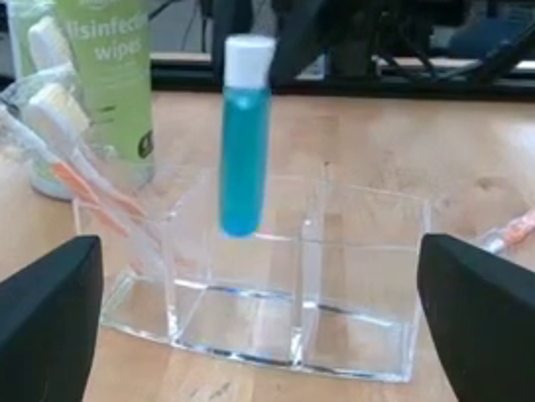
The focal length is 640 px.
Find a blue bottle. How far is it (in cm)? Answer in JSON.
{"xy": [252, 50], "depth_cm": 27.7}
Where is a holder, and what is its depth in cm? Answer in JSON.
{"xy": [296, 298], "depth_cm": 39.0}
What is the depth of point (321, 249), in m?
0.433
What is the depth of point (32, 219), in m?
0.504
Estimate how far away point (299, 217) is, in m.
0.489
